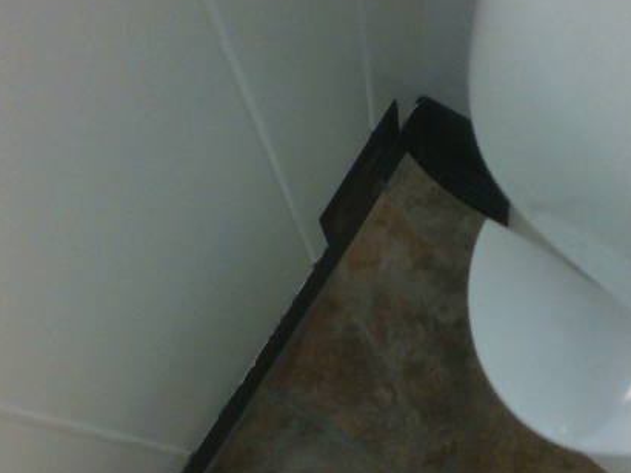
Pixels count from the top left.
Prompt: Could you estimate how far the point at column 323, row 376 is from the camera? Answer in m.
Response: About 0.907m

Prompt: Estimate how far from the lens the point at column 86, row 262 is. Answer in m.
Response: About 0.429m

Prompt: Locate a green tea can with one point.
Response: No green tea can in this image

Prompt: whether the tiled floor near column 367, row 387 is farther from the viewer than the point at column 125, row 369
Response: Yep

